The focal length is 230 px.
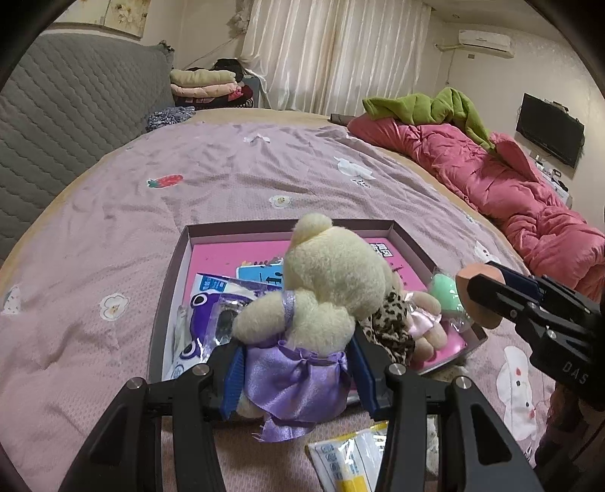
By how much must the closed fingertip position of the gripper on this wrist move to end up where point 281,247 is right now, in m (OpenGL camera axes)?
(-0.024, 0.057, -0.166)

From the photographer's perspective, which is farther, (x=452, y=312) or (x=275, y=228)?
(x=275, y=228)

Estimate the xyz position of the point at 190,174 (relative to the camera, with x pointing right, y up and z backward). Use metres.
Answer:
(-0.223, 0.184, -0.408)

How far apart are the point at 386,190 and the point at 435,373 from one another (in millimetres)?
411

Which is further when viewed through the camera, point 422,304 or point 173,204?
point 173,204

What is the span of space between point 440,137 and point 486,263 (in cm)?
89.6

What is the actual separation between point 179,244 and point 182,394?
0.214 m

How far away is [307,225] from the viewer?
101mm

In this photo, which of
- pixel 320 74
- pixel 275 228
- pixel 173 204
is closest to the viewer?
pixel 275 228

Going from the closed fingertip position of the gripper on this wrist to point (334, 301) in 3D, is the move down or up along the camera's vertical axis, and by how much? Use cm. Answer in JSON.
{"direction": "up", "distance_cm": 1.9}

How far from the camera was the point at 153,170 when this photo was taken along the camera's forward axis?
1.343 feet

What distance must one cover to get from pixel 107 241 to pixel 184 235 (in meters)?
0.129

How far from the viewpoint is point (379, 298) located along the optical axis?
0.106 metres

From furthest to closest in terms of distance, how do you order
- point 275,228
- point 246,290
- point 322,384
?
point 275,228
point 246,290
point 322,384

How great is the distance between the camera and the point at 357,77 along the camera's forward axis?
6.631ft

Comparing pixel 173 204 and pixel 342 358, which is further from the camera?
pixel 173 204

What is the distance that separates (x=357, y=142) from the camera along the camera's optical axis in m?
0.673

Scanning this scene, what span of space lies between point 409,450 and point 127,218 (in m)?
0.401

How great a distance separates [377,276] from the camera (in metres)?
0.105

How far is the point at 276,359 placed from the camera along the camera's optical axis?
8.9 centimetres

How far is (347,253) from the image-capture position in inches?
3.93

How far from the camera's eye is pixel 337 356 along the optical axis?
0.302ft

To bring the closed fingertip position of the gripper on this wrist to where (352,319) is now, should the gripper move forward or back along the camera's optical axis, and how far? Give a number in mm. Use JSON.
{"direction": "back", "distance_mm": 29}

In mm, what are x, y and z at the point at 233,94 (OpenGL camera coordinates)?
(-489, 1253, -1323)

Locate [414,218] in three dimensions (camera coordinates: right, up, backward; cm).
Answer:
(21.6, 8.8, -39.5)

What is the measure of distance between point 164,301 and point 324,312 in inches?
6.21

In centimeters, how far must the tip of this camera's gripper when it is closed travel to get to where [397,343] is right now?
8.0
